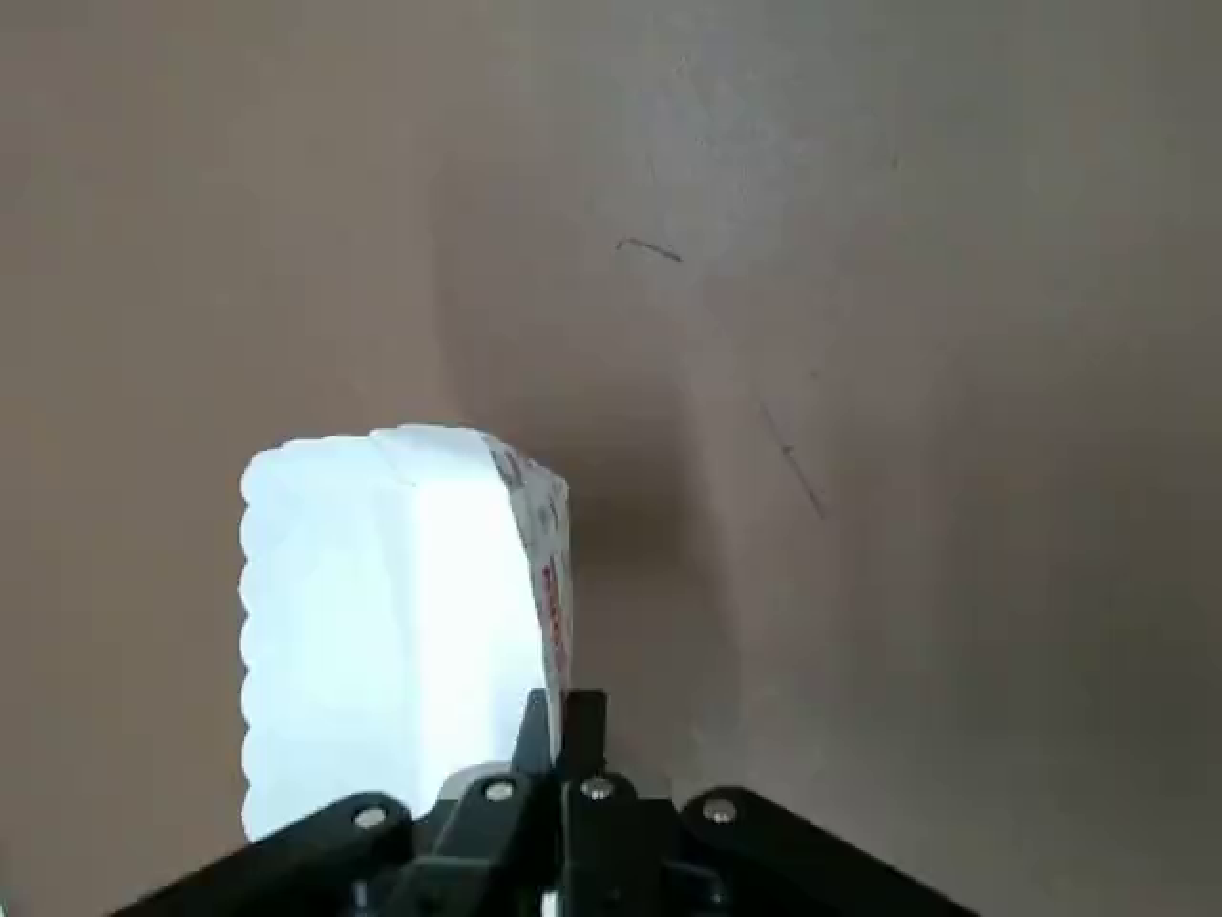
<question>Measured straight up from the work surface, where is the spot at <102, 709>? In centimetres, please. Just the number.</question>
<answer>0.0</answer>
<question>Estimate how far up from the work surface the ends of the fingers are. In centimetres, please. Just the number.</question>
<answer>8.9</answer>
